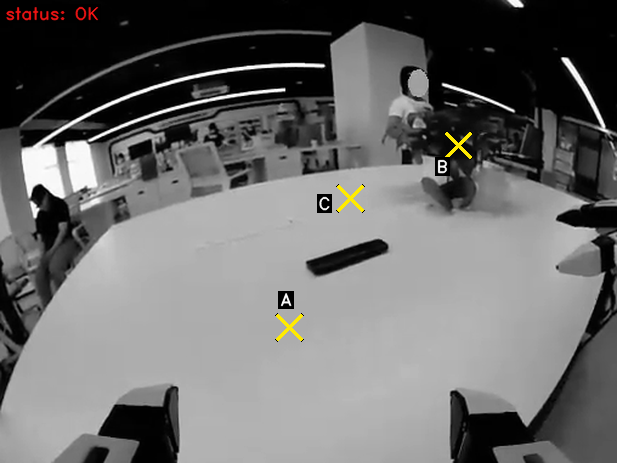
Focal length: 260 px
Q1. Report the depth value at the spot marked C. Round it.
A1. 31 inches.

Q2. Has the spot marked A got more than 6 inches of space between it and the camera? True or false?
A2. True.

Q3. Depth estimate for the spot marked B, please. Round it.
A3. 24 inches.

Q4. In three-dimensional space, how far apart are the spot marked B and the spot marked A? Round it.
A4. 26 inches.

